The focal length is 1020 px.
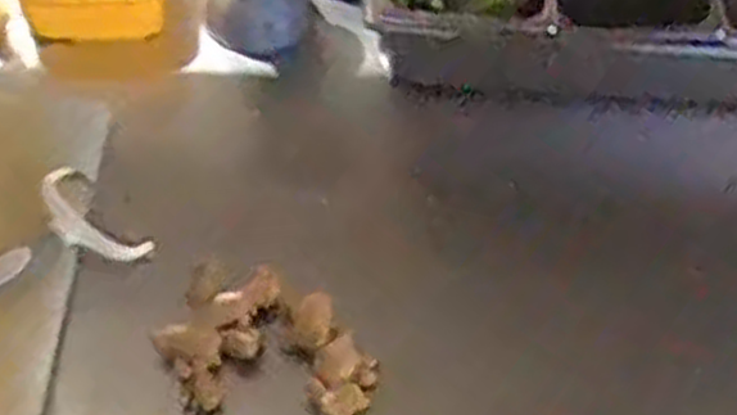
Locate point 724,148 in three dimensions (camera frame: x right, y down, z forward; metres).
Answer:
(0.357, -0.059, 1.014)

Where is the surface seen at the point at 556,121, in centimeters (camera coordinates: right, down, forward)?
(19.3, -8.9, 104.2)

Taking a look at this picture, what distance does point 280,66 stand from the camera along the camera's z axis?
3.537 ft

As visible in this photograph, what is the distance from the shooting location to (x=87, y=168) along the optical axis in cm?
95.8

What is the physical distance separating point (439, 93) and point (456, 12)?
0.092 m

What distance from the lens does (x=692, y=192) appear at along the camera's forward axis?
3.467ft

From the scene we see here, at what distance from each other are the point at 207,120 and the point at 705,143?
1.740ft

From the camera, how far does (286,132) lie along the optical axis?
3.705ft

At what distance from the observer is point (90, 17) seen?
107.8cm

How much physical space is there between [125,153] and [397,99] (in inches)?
12.75

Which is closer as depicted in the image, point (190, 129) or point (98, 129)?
point (98, 129)

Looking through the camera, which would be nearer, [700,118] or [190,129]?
[700,118]

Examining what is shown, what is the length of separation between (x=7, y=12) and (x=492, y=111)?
51.6cm

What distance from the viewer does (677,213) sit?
3.559ft

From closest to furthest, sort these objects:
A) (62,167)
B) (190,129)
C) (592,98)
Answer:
(62,167), (592,98), (190,129)

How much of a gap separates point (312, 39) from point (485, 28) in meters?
0.201

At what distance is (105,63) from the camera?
109.2 cm

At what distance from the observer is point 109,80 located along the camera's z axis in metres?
1.103

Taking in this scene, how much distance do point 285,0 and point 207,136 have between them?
7.07 inches

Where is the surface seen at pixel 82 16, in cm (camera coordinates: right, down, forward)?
(-30.2, -20.3, 108.0)

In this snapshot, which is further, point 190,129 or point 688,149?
point 190,129

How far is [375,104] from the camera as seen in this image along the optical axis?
3.545 ft

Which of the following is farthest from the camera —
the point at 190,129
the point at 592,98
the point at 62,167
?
the point at 190,129
